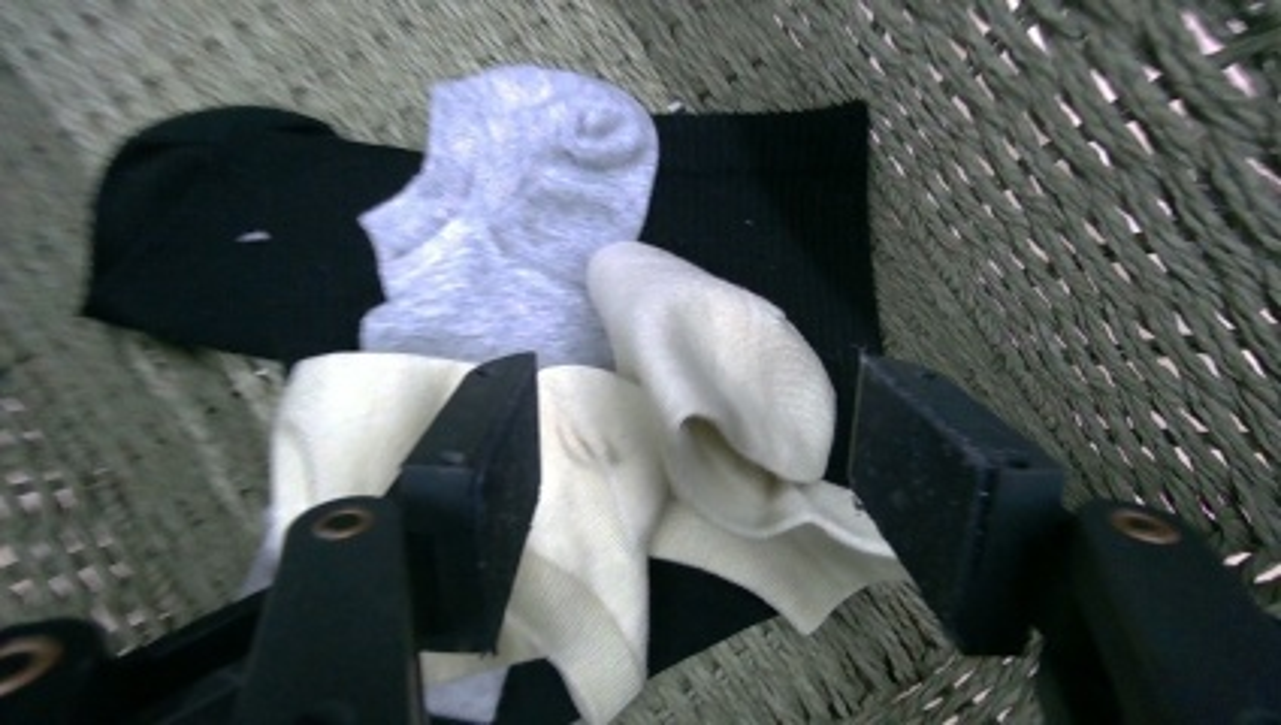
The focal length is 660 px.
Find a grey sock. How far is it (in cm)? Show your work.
Pixel: (515, 228)
Endpoints: (389, 201), (642, 224)
Apparent span = sqrt((642 - 389)^2 + (224 - 201)^2) = 254 px
Real span ≈ 7.1 cm
Depth = focal length * real span / apparent span = 660 * 7.1 / 254 = 18.4 cm
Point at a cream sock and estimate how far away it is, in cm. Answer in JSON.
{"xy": [726, 376], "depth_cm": 15.4}
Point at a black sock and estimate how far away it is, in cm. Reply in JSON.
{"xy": [212, 240], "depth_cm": 18.9}
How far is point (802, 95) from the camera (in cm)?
21.4
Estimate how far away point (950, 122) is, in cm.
16.9
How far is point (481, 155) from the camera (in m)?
0.178
